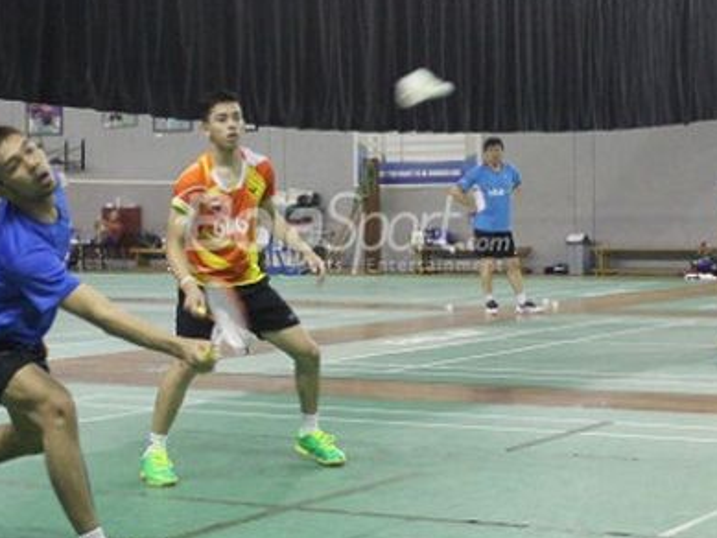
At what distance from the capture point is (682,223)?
29486 mm

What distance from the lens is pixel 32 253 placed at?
5.70 m

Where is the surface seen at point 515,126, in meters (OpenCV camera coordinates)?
(1.69, -1.54, 15.89)

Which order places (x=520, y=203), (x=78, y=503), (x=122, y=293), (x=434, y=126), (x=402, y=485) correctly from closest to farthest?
(x=78, y=503) < (x=402, y=485) < (x=434, y=126) < (x=122, y=293) < (x=520, y=203)

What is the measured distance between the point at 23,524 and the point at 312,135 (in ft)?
90.6

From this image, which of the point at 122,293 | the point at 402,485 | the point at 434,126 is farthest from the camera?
the point at 122,293

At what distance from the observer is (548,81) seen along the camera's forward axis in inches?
657

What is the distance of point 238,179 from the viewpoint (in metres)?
8.14

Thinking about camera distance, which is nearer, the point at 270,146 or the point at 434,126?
the point at 434,126

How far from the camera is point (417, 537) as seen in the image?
638 cm

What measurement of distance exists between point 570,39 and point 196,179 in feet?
33.0

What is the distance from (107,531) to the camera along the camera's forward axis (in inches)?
260

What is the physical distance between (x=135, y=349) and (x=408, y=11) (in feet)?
14.7

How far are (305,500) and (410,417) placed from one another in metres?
3.00

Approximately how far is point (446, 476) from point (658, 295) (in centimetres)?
1633

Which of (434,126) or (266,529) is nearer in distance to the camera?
(266,529)

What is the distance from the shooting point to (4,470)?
325 inches

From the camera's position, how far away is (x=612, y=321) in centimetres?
1851

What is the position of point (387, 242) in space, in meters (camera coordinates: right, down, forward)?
(0.65, -0.59, 32.70)

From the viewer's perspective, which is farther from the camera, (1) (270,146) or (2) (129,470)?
(1) (270,146)

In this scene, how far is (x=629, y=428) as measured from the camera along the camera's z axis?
9.53 m

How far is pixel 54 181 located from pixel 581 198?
2543 cm

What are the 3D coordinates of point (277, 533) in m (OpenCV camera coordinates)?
(-0.36, 1.17, 6.51)
